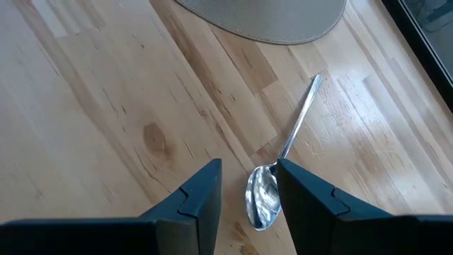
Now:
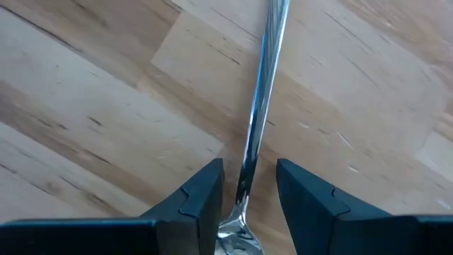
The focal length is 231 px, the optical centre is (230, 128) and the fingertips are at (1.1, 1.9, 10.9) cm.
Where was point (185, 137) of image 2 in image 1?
[265, 123]
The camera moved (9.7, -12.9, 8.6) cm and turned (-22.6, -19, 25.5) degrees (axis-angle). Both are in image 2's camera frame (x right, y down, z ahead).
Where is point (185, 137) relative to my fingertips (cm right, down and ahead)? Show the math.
Match in image 1: (265, 123)
Lens distortion: small
Corrected for the turn = (265, 123) rotated by (22.6, 19, -25.5) degrees = (328, -17)
Disparity in y = -17 - 137 = -154 px
Pixels from centre = -17 - 128 = -145 px
Depth = (focal length * move down - pixels from centre * move ahead) / disparity = (231 * (-12.9) - (-145) * 8.6) / (-154) = (-2979.9 - (-1247)) / (-154) = -1732.9 / (-154) = 11.3 cm
Right of the camera = (x - centre x) * depth / focal length = (185 - 230) * 11.3 / 231 = -2.2 cm
Down from the camera = (y - centre y) * depth / focal length = (137 - 128) * 11.3 / 231 = 0.4 cm
Offset = (right, down, depth) - fingertips = (-2.2, 0.4, 11.3) - (1.1, 1.9, 10.9) = (-3.3, -1.5, 0.4) cm
Between the fingers? maybe
